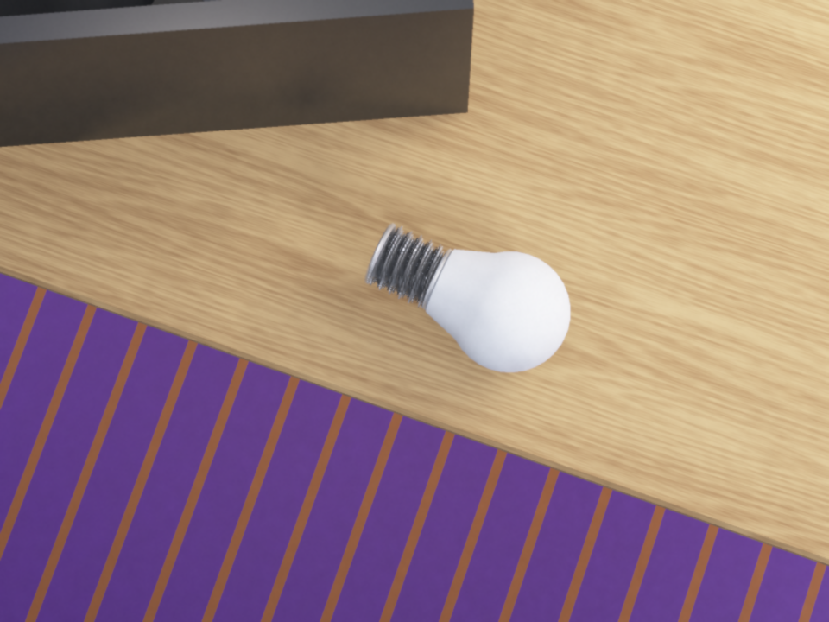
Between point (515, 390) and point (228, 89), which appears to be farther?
point (515, 390)

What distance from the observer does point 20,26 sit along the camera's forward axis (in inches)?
15.89

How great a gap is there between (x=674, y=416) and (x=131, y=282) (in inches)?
8.67

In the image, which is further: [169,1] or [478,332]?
[169,1]

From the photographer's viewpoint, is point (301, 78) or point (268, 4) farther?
point (301, 78)

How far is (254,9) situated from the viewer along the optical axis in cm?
40.3

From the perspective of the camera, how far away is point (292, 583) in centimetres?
129.5

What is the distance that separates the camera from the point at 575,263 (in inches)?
20.15

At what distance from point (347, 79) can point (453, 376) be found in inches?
4.86

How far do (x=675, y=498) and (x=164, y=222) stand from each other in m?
0.228

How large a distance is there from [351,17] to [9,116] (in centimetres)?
15.4

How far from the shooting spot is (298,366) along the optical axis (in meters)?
0.510

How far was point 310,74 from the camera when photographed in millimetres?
456

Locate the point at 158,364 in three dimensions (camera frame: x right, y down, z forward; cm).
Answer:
(-26.2, 5.4, 132.4)

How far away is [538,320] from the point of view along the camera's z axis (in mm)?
467

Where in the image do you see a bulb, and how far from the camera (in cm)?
(478,298), 46.9 cm

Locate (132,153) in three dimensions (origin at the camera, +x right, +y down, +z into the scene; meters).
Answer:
(-0.113, -0.063, 0.521)

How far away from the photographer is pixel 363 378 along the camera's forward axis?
50.8 centimetres
